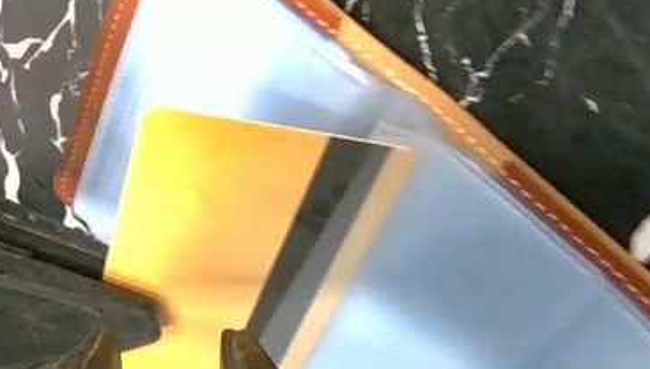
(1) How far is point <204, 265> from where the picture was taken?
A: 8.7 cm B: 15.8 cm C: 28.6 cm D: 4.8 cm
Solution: B
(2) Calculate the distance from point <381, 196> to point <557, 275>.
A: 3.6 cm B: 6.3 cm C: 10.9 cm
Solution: A
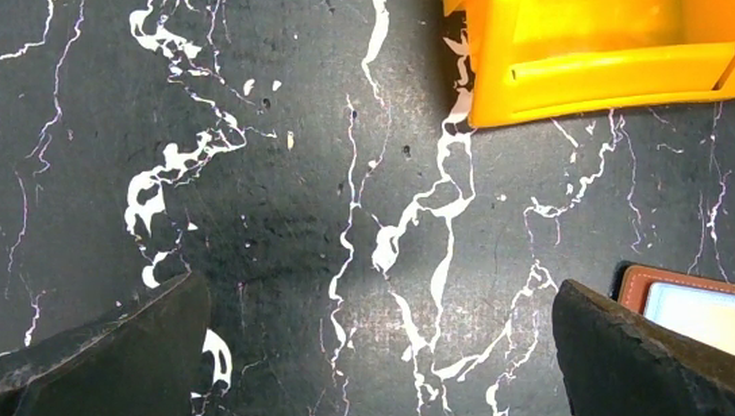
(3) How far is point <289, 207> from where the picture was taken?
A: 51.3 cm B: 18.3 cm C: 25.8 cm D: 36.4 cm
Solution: C
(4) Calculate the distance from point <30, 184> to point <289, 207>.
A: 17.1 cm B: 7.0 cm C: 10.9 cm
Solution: C
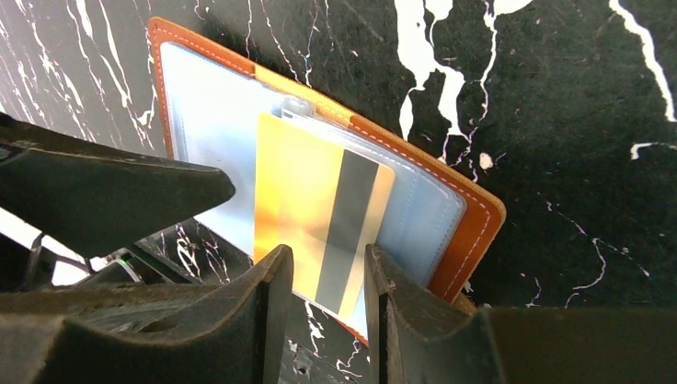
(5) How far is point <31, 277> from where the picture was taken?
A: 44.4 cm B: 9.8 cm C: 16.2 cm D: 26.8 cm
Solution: C
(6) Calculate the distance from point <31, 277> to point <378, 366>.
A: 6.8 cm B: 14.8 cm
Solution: B
